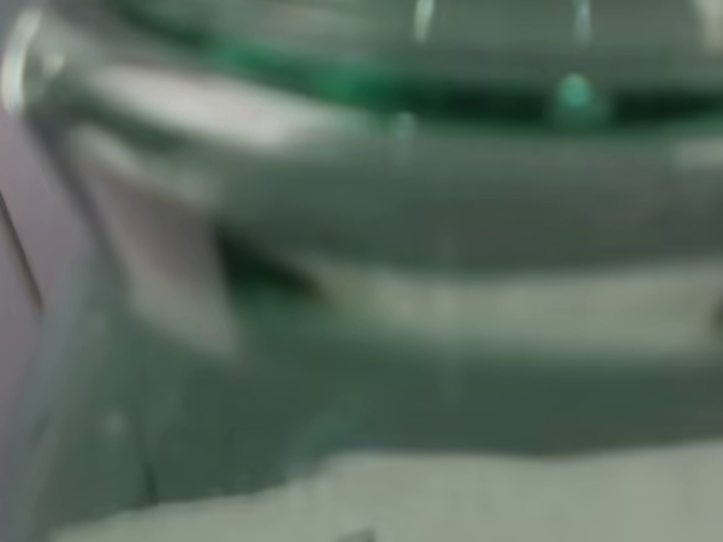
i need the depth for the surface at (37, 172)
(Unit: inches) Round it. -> Its depth is about 16 in.
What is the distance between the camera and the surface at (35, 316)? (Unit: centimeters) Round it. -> Approximately 45 cm.
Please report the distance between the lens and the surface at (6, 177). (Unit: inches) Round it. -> About 16 in.
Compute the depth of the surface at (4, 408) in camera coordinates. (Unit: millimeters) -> Looks like 471 mm.
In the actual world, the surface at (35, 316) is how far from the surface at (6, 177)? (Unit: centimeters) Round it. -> Looks like 6 cm.
